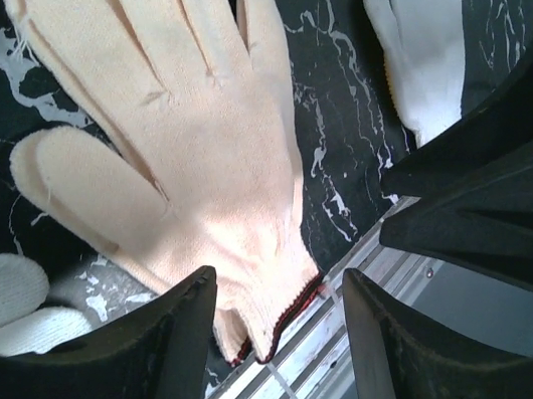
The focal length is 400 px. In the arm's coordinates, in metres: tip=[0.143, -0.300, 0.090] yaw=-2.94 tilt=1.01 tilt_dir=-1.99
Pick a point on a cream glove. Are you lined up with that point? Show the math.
Cream glove: pixel (8, 285)
Going straight down, the gripper lands at: (197, 255)
Gap right in the image ≈ -0.077 m
Gap up in the image ≈ -0.005 m
Image right, in the arm's axes = (cos(yaw), sin(yaw)) = (cos(-2.94), sin(-2.94)) = (-0.980, -0.200)
Image up, in the arm's axes = (-sin(yaw), cos(yaw)) = (0.200, -0.980)
Move = gap right × image right + gap up × image up = -0.077 × (-0.980, -0.200) + (-0.005) × (0.200, -0.980) = (0.074, 0.020) m
Goal = tip + move = (0.143, -0.300) + (0.074, 0.020) = (0.217, -0.280) m
Distance to move = √(0.074² + 0.020²) = 0.077 m
Lined up (within 0.02 m)? 0.077 ≥ 0.02, so no
